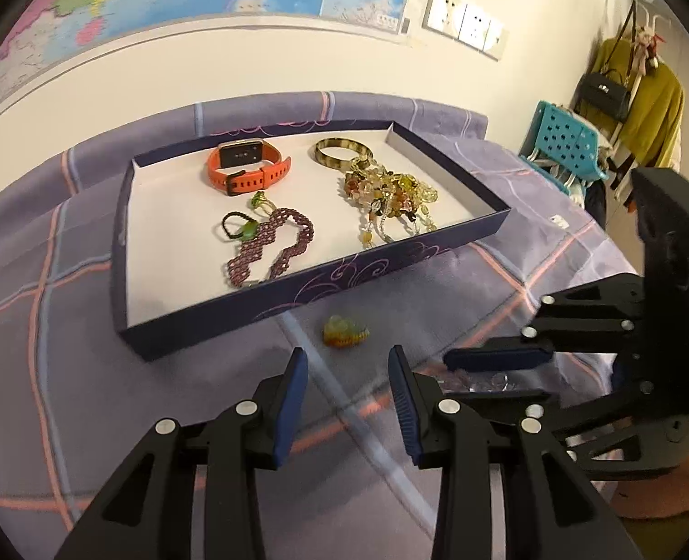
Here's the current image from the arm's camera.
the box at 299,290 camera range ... 14.1 cm
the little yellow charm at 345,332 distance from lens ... 14.3 cm
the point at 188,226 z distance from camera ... 17.6 cm
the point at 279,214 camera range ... 18.8 cm
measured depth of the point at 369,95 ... 35.2 cm
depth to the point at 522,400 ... 9.7 cm
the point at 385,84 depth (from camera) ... 36.2 cm
